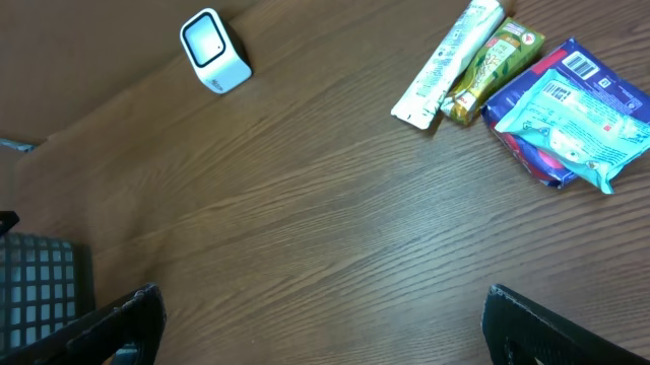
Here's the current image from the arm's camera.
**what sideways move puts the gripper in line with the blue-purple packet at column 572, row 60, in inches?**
right 10.8

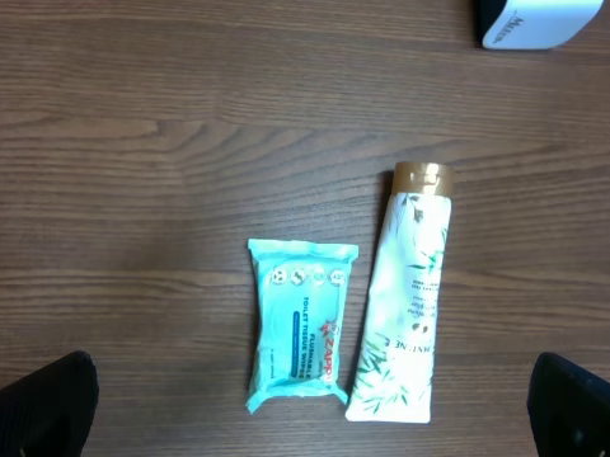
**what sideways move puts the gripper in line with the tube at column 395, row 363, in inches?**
right 2.7

